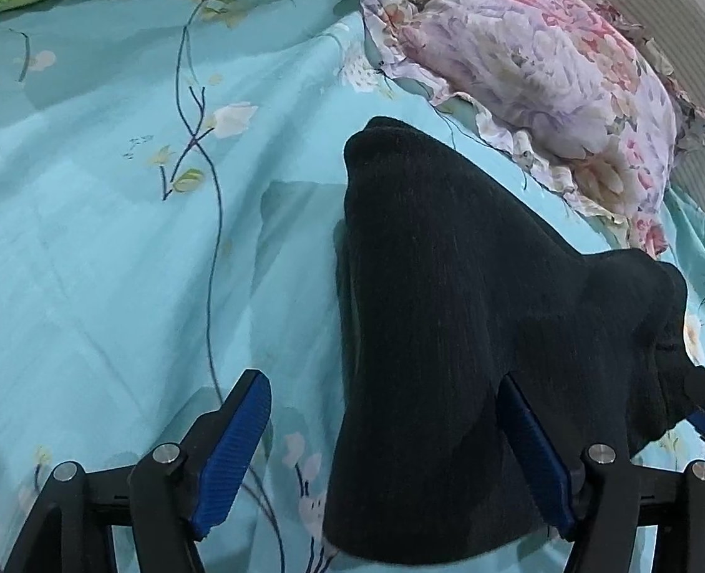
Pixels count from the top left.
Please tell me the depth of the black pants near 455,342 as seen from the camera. 4.3 inches.
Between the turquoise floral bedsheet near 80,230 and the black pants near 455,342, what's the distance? 5.6 inches.
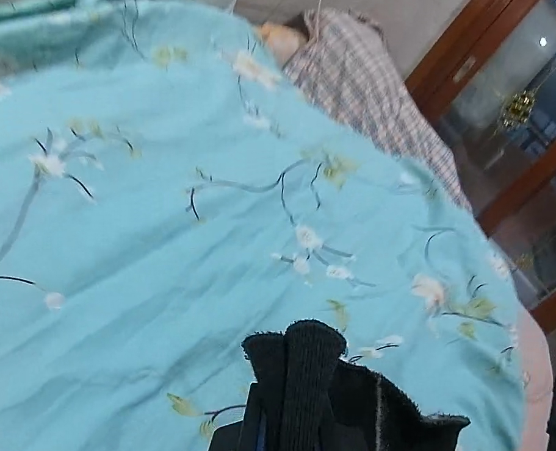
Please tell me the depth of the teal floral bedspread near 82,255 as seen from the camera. 8.2 inches.
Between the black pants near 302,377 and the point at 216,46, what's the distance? 20.6 inches.
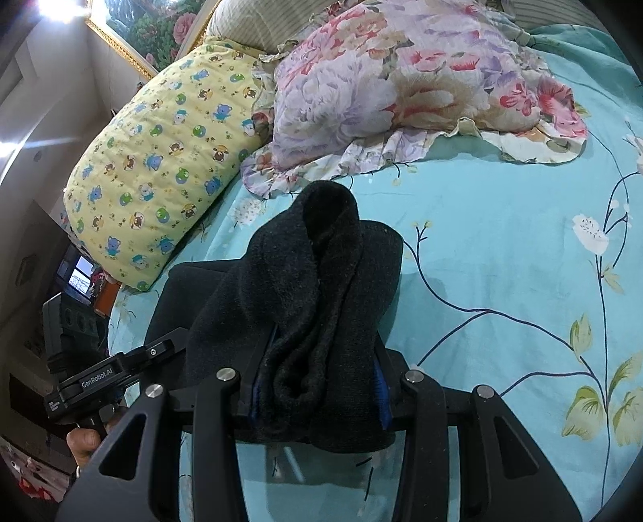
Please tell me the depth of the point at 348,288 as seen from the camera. 4.0 inches.
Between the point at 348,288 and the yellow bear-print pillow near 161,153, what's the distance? 16.9 inches.
